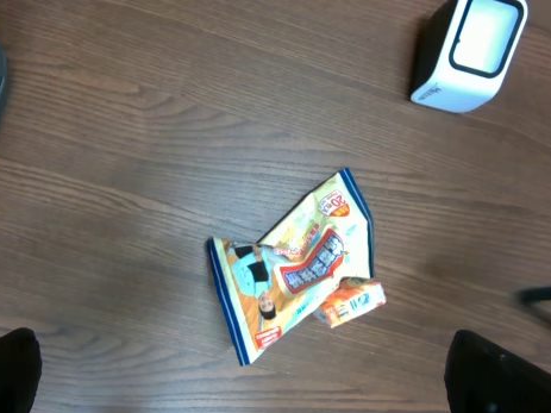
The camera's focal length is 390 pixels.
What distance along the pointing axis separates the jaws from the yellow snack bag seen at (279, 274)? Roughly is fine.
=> That'd be 28 cm.
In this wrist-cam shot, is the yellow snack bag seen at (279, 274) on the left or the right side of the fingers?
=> Looks like right.
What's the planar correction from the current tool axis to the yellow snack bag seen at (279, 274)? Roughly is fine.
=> It's 4 cm right and 17 cm down in the gripper's frame.
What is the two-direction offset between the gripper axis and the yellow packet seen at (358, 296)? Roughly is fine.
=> To center the yellow packet seen at (358, 296) on the tool axis, the gripper moves 13 cm right and 20 cm down.
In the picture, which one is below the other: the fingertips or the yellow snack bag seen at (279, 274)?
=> In the picture, the fingertips are below the yellow snack bag seen at (279, 274).
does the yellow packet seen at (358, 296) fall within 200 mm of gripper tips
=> no
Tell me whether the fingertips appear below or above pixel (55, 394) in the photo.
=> The fingertips appear above pixel (55, 394) in the photo.
